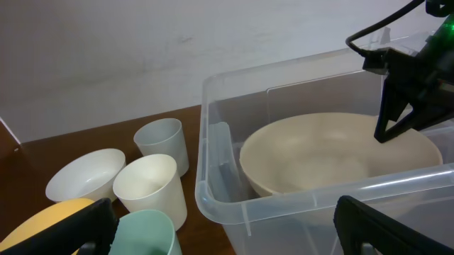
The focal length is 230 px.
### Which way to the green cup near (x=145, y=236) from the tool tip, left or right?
Left.

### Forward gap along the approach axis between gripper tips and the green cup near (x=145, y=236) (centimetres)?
Around 8.9 centimetres to go.

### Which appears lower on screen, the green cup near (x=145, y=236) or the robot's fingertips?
The green cup near (x=145, y=236) is lower in the 2D image.

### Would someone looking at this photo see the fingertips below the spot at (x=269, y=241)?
No.

